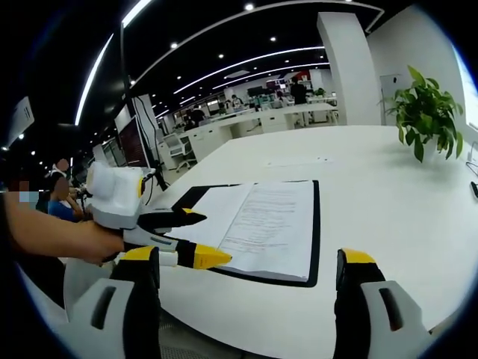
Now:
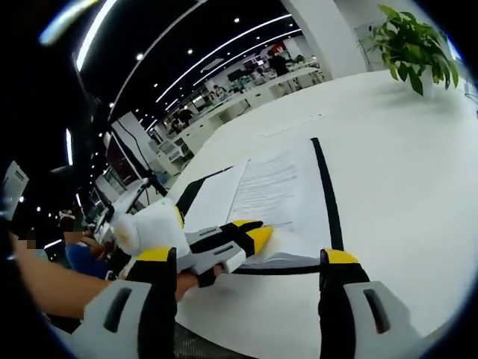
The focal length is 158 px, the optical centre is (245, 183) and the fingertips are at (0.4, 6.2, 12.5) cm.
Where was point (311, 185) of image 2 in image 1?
[304, 221]
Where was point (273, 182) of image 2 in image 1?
[274, 210]
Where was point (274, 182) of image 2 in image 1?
[274, 210]
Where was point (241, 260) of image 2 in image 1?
[234, 265]
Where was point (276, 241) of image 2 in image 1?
[268, 256]
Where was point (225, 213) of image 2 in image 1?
[227, 224]
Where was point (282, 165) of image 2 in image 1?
[284, 198]
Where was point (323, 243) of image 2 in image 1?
[304, 267]
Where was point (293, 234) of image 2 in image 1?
[284, 253]
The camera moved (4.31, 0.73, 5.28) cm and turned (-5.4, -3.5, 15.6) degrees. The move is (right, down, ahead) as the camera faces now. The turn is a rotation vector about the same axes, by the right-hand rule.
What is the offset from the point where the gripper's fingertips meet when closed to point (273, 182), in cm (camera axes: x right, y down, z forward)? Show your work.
In image 1: (274, 210)
Lens distortion: small
With the camera's turn undone = (274, 210) rotated by (5.4, 3.5, -15.6) degrees = (288, 185)
Shift in x = 288 − 273 = 15 px
Pixels from centre = 288 − 245 = 43 px
Depth = (focal length × move right − pixels from centre × move ahead) ÷ shift = (158 × 4.31 − 43 × 5.28) ÷ 15 = (680.98 − 227.04) ÷ 15 = 453.94 ÷ 15 = 30.3 cm
Right of the camera = (x − centre x) × depth ÷ focal length = (273 − 245) × 30.3 ÷ 158 = 5.4 cm
Down from the camera = (y − centre y) × depth ÷ focal length = (182 − 183) × 30.3 ÷ 158 = -0.2 cm
Offset = (right, down, depth) − fingertips = (5.4, -0.2, 30.3) − (0.4, 6.2, 12.5) = (5.0, -6.4, 17.8) cm
Is that point where the fingertips would close? no
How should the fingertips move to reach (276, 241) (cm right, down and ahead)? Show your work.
In image 1: (268, 256)
Lens distortion: too large to triangulate
Estimated depth ≈ 20.8 cm
Right of the camera ≈ 4.4 cm
Down from the camera ≈ 8.0 cm
Offset = (right, down, depth) − fingertips = (4.4, 8.0, 20.8) − (0.4, 6.2, 12.5) = (4.0, 1.8, 8.3) cm
Is that point where the fingertips would close? no
